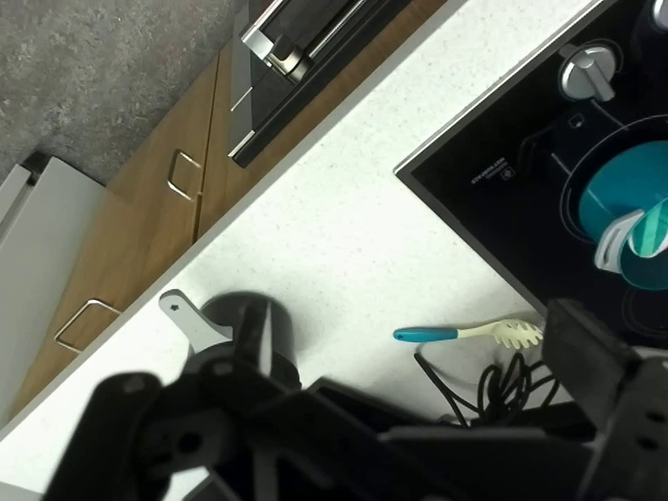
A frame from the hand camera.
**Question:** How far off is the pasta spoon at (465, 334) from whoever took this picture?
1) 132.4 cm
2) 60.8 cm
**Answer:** 2) 60.8 cm

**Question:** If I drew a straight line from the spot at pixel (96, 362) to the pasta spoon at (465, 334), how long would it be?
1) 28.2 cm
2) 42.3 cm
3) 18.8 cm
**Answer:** 2) 42.3 cm

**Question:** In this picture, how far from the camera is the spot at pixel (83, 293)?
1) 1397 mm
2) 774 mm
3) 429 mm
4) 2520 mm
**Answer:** 2) 774 mm

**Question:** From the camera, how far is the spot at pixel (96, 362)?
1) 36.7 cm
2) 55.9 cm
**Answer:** 2) 55.9 cm

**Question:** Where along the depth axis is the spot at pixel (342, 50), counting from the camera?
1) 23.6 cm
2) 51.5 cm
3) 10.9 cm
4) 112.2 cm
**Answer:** 2) 51.5 cm

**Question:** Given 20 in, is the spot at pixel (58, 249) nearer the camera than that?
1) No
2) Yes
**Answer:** 1) No

